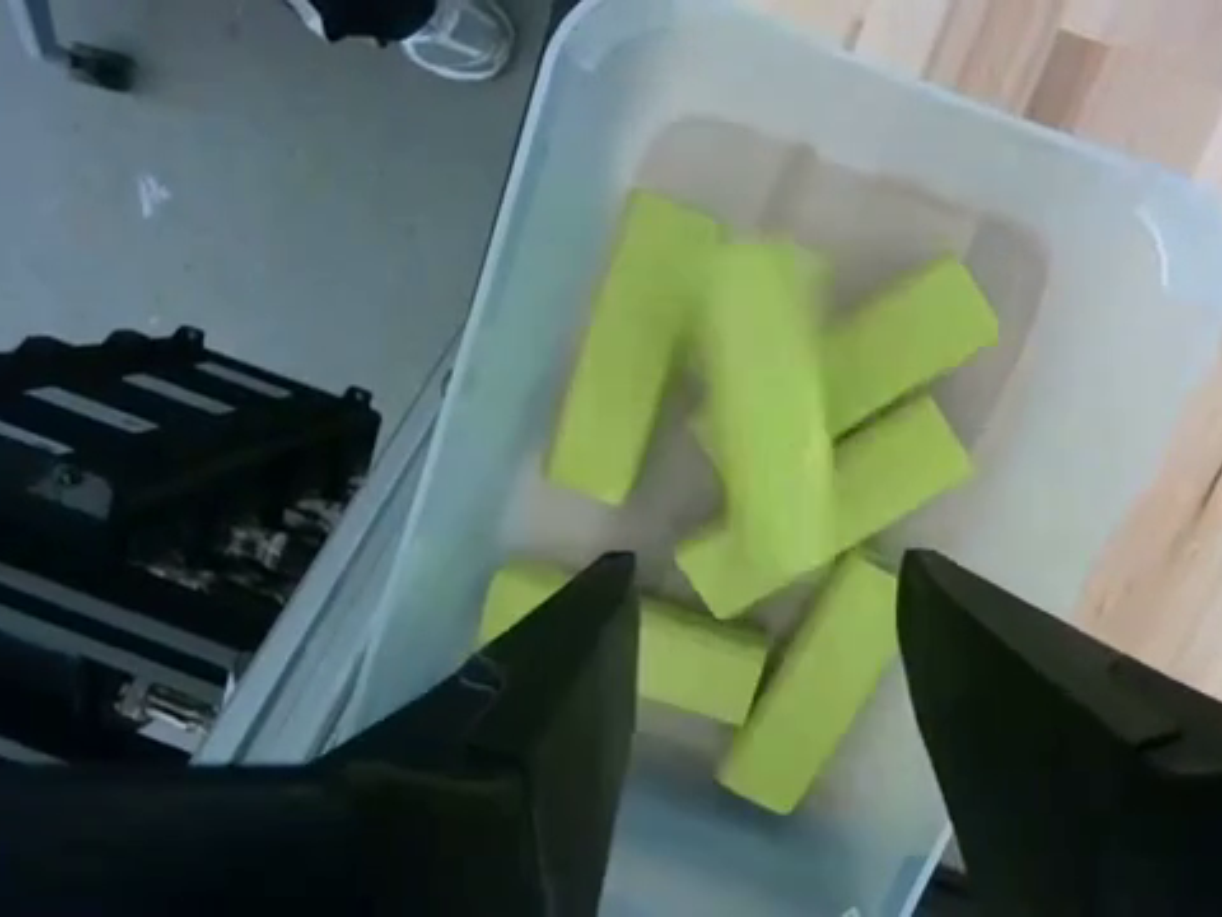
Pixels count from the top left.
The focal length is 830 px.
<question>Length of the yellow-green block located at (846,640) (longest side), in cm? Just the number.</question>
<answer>7.3</answer>
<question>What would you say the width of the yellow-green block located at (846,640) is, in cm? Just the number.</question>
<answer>2.3</answer>
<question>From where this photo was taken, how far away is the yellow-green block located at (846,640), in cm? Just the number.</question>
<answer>21.3</answer>
